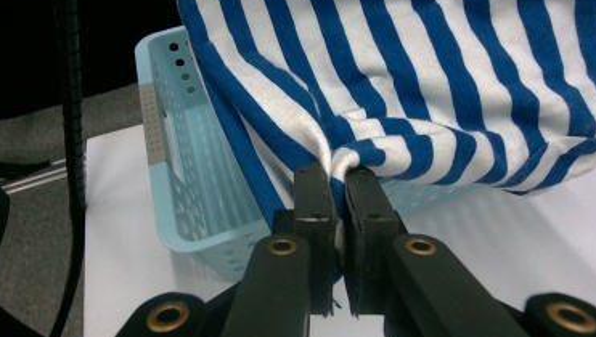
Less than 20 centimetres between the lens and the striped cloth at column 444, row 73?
yep

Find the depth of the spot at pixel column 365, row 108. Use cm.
14.1

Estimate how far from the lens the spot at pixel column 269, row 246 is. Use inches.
2.9

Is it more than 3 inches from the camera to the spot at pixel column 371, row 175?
yep

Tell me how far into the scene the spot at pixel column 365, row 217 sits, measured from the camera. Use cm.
7.9

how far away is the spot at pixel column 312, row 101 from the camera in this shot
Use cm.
13.0

